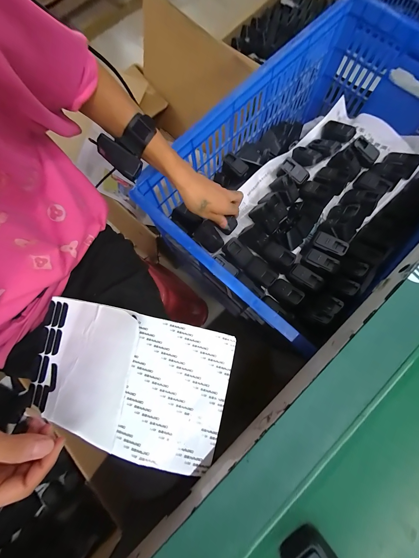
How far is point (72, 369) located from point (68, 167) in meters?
0.308

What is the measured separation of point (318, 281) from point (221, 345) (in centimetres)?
25.3

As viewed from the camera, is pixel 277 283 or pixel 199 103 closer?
pixel 277 283

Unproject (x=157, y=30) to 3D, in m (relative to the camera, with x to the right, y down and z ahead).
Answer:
(-0.171, -0.814, 0.755)

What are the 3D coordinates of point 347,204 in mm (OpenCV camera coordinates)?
(299, -162, 498)

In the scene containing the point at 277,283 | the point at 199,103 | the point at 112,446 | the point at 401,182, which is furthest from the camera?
the point at 199,103

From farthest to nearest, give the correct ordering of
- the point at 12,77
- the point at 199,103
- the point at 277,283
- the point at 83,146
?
the point at 199,103 → the point at 83,146 → the point at 277,283 → the point at 12,77

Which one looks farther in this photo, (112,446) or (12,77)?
(112,446)

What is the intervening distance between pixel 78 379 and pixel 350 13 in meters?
0.894

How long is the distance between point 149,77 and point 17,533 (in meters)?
1.446

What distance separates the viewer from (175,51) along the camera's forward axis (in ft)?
2.479

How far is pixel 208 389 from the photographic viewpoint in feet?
0.966

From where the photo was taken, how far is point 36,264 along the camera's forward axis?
1.020 ft

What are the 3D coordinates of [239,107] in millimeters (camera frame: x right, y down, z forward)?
(63, -355, 477)

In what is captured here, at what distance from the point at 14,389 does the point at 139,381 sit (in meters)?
0.641

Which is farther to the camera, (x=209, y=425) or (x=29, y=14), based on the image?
(x=209, y=425)

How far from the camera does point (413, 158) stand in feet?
1.631

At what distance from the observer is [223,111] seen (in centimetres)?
44.6

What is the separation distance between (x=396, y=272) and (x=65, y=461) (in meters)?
0.798

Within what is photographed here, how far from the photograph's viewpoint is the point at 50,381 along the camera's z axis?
1.071 feet

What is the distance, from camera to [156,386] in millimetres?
293

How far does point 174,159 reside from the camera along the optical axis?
1.210ft

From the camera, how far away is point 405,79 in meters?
0.531
